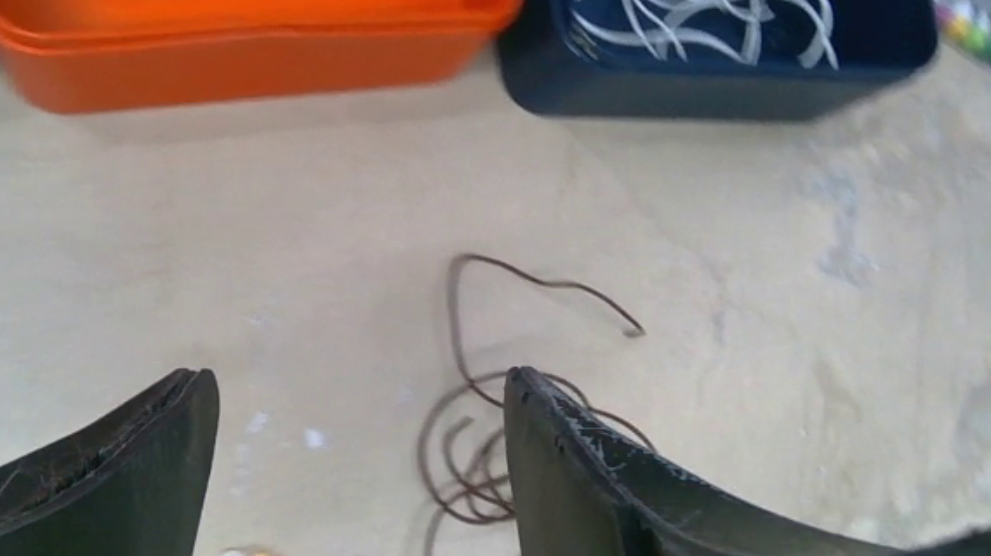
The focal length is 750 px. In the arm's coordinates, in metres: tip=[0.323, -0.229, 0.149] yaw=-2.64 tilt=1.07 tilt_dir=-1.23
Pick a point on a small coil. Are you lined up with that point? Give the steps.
Small coil: pixel (466, 435)
Spot straight below the gripper: (273, 403)
Gap right in the picture ≈ 0.076 m
Gap up in the picture ≈ -0.011 m
Picture right, in the arm's axes = (cos(yaw), sin(yaw)) = (cos(-2.64), sin(-2.64)) = (-0.877, -0.481)
Picture up, in the arm's axes = (-sin(yaw), cos(yaw)) = (0.481, -0.877)
Move = gap right × picture right + gap up × picture up = 0.076 × (-0.877, -0.481) + (-0.011) × (0.481, -0.877) = (-0.072, -0.027) m
Goal = tip + move = (0.323, -0.229) + (-0.072, -0.027) = (0.251, -0.256) m
Distance to move = √((-0.072)² + (-0.027)²) = 0.077 m
Lined up (within 0.02 m)? 0.077 ≥ 0.02, so no
